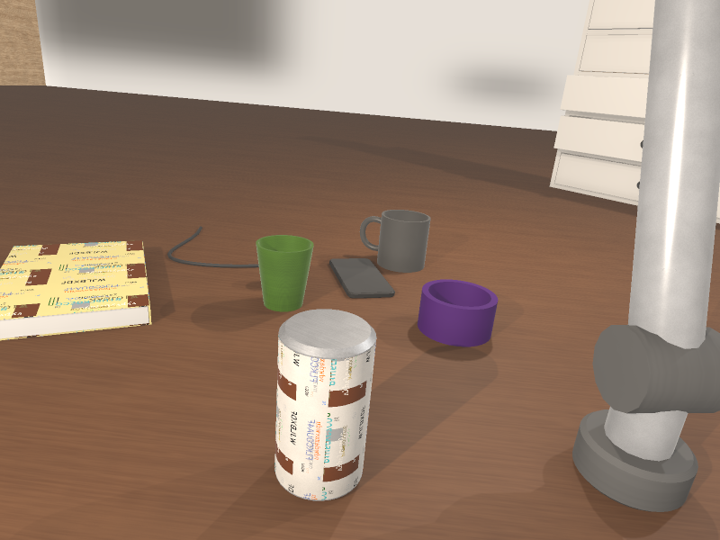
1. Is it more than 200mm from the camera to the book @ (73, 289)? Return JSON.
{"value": true}
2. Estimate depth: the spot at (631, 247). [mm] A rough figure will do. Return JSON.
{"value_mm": 1055}
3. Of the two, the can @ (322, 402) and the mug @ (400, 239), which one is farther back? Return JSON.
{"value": "mug"}
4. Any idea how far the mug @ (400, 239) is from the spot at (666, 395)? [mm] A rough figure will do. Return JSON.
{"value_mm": 487}
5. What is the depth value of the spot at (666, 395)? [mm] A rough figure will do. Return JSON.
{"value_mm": 339}
